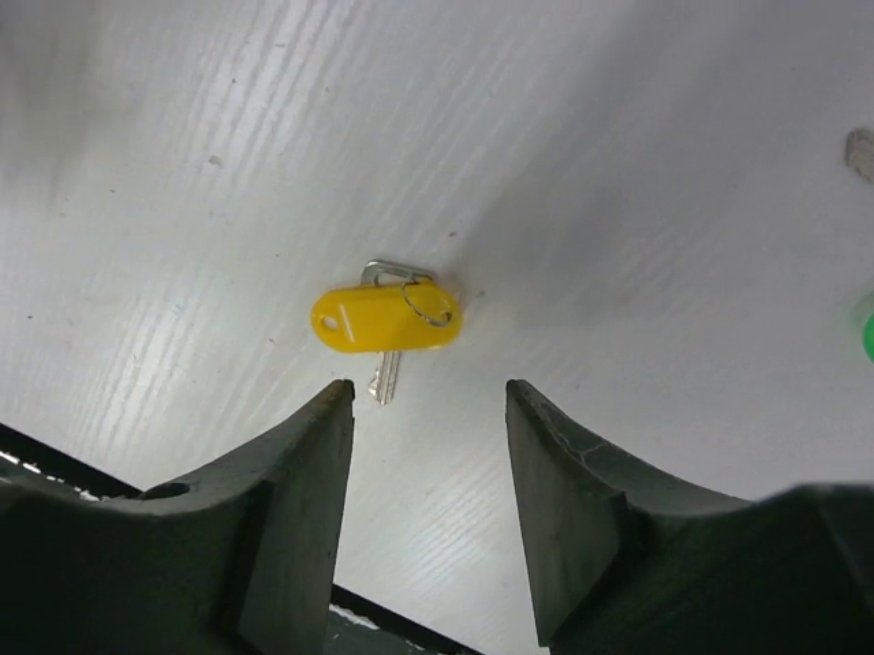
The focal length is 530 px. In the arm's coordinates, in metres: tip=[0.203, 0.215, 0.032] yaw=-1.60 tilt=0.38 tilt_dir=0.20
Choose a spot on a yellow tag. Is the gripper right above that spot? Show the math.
Yellow tag: at (402, 317)
Going straight down, the gripper lands at: (437, 343)
Offset right in the image ≈ -0.010 m
Offset up in the image ≈ 0.014 m
Image right, in the arm's axes = (cos(yaw), sin(yaw)) = (cos(-1.60), sin(-1.60)) = (-0.029, -1.000)
Image up, in the arm's axes = (-sin(yaw), cos(yaw)) = (1.000, -0.029)
Move = offset right · image right + offset up · image up = -0.010 · (-0.029, -1.000) + 0.014 · (1.000, -0.029) = (0.014, 0.010) m
Goal = tip + move = (0.203, 0.215) + (0.014, 0.010) = (0.217, 0.225) m
Length of the move = √(0.014² + 0.010²) = 0.017 m
Lined up (within 0.02 m)? 0.017 < 0.02, so yes
